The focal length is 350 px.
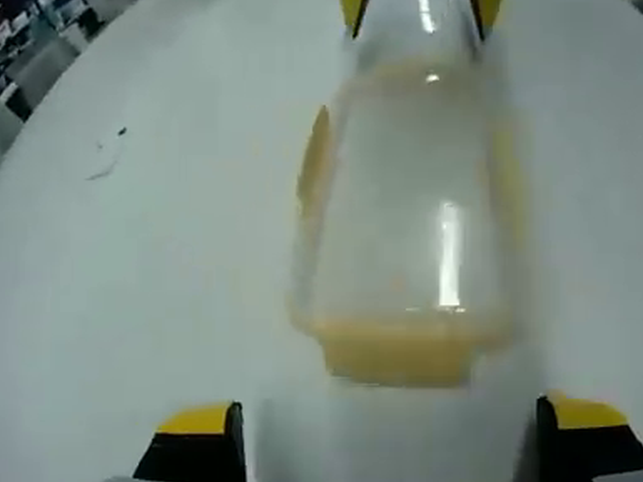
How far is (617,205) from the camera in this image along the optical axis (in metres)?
0.140

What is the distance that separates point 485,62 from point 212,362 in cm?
26.8

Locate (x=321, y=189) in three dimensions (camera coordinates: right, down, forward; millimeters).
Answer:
(0, -29, 199)

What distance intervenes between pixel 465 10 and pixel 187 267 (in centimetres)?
32.6

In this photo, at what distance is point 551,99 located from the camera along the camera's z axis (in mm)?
187

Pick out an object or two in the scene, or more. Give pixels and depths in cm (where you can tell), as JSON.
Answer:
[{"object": "clear plastic container", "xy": [405, 214]}, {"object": "white table", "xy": [129, 291], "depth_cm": 20.9}]

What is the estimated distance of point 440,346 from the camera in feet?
0.456

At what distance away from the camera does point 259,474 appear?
0.134 m

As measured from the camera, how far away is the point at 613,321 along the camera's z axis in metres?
0.117

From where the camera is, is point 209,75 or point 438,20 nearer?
point 438,20

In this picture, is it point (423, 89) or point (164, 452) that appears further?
point (423, 89)

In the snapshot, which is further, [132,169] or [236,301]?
[132,169]

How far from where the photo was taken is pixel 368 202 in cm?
18.5

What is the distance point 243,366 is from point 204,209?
4.16 inches

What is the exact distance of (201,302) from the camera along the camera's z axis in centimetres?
18.7

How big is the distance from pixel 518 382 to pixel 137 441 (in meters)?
0.199

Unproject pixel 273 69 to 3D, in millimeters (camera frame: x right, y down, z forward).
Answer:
(-48, -150, 287)

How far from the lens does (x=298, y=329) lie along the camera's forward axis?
16.3cm
